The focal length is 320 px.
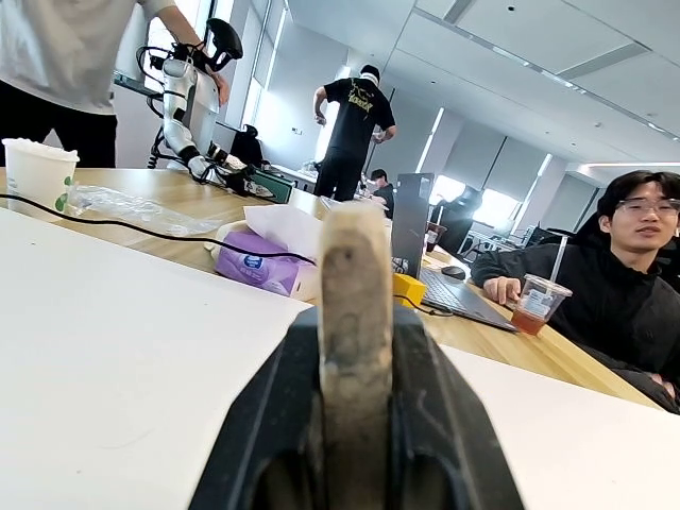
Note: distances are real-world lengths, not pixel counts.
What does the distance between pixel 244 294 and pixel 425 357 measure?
33.4 centimetres

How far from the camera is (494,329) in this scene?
634 mm

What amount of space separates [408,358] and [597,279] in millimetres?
1103

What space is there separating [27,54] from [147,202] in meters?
0.73

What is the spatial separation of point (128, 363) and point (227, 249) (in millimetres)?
225

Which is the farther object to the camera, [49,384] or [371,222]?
[49,384]

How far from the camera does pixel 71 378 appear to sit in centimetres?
19.7

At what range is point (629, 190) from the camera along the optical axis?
866 millimetres

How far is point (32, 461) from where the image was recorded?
14.8 centimetres

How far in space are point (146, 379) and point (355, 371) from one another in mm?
213

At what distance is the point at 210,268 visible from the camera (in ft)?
1.44

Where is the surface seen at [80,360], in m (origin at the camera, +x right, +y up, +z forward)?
(-0.177, -0.053, 0.211)

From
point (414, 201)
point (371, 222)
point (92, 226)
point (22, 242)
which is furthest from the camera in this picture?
point (414, 201)

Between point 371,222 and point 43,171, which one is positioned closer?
point 371,222

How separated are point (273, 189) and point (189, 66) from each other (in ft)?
1.52

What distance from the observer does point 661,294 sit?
0.88 metres

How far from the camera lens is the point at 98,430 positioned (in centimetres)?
17.4

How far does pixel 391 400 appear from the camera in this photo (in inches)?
2.36

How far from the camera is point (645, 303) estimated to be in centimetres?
87.6

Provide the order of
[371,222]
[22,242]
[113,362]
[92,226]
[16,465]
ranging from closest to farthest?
1. [371,222]
2. [16,465]
3. [113,362]
4. [22,242]
5. [92,226]

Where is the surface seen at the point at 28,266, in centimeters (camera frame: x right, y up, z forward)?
(-28.3, 1.2, 28.1)

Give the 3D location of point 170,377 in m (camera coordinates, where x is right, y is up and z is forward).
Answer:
(-0.125, -0.069, 0.225)
